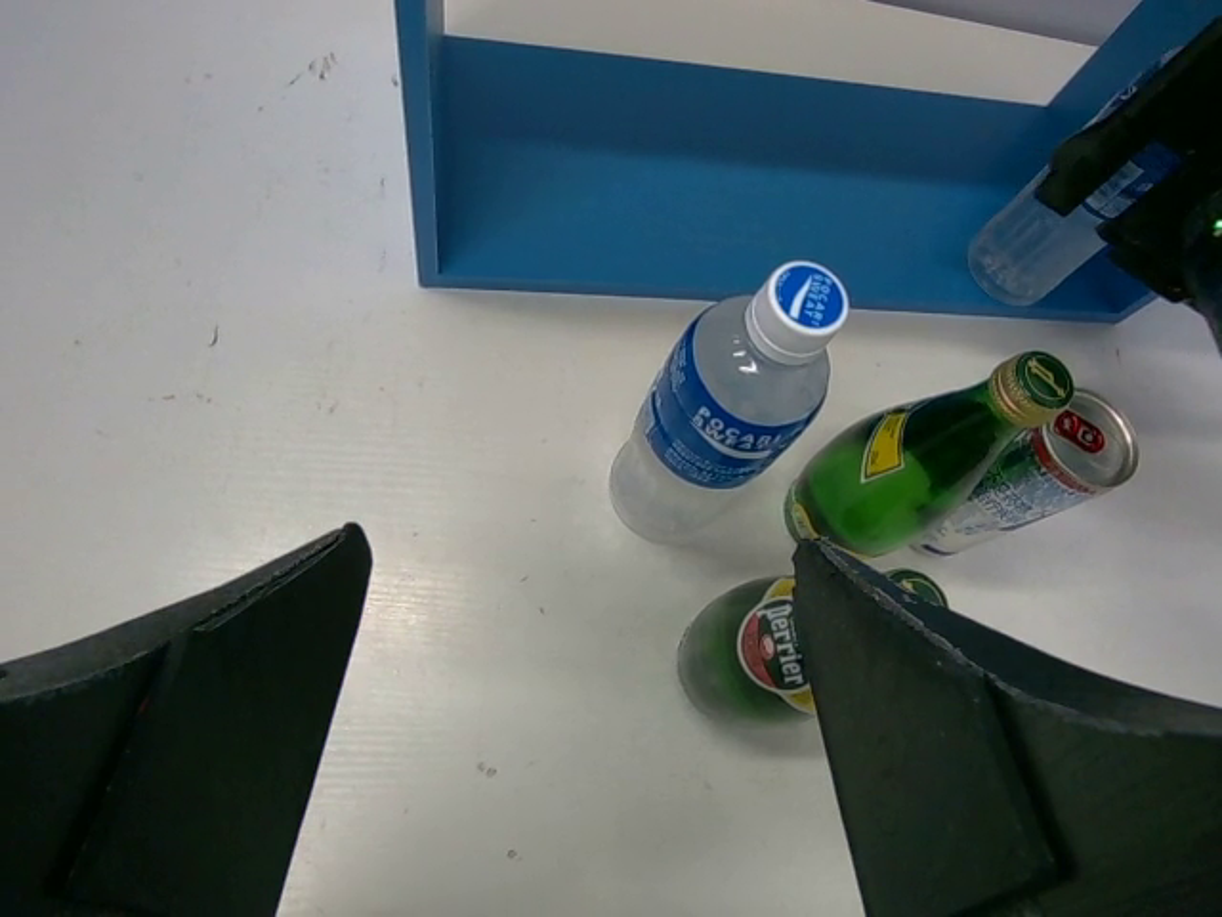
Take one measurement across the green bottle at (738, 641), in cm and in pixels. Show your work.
Physical size ≈ 5.8 cm
Endpoints: (730, 590), (752, 722)
Size in the image = √((752 - 730)² + (722 - 590)²) = 134 px
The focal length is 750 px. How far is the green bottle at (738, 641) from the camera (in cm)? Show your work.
Distance from the camera = focal length · physical size / size in the image = 750 · 5.8 / 134 = 32.5 cm
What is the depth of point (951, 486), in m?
0.337
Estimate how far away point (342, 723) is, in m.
0.365
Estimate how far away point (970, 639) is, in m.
0.092
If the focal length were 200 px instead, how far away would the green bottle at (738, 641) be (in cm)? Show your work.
Distance from the camera = focal length · physical size / size in the image = 200 · 5.8 / 134 = 8.7 cm
